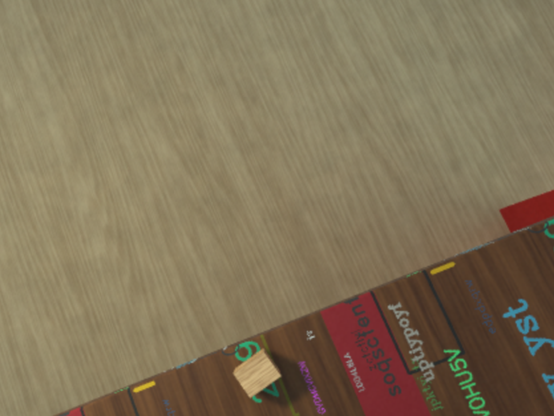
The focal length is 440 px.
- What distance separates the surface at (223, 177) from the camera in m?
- 1.10 m
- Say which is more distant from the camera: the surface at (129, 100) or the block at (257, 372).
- The surface at (129, 100)
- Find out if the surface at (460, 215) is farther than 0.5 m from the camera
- Yes
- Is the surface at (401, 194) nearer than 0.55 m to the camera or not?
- No
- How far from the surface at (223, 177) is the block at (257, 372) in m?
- 0.77 m
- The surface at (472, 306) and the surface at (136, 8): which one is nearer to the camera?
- The surface at (472, 306)
